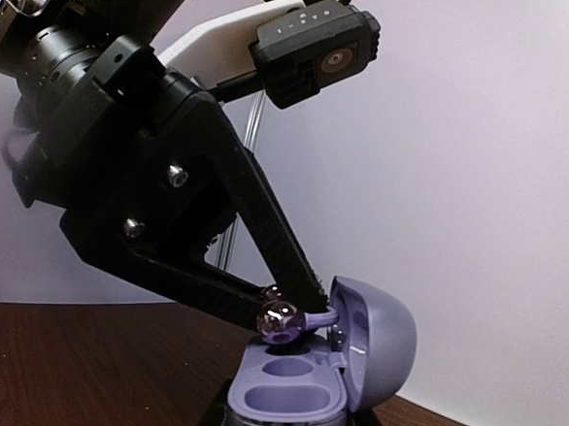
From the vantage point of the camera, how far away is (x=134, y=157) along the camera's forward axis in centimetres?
8.8

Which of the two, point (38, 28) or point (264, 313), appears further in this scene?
point (38, 28)

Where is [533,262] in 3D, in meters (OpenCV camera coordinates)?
(0.433, 0.085, 0.455)

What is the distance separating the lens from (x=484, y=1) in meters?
0.530

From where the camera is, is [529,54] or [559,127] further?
[529,54]

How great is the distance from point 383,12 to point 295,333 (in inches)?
33.82

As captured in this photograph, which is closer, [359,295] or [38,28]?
[359,295]

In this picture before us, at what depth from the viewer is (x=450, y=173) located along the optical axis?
582 millimetres

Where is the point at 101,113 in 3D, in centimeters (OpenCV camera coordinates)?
(-5.0, -2.8, 7.9)

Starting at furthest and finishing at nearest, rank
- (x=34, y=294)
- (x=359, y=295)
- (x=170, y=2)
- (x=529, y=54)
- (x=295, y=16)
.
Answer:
(x=34, y=294) → (x=529, y=54) → (x=170, y=2) → (x=295, y=16) → (x=359, y=295)

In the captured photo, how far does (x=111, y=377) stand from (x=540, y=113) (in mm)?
861

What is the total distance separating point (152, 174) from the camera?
0.295ft

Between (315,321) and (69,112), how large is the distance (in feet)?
0.313

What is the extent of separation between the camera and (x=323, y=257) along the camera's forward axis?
0.754m

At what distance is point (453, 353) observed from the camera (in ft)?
1.717

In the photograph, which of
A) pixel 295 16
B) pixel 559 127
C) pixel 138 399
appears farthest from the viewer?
pixel 559 127

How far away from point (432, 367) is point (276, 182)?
592mm

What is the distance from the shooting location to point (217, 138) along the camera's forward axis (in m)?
0.090

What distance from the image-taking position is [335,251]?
736 millimetres

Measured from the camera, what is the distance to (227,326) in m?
0.740

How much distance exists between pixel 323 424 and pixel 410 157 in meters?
0.658

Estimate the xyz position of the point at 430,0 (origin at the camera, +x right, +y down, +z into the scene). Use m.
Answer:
(0.350, -0.507, 0.619)

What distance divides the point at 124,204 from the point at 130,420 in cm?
39.7
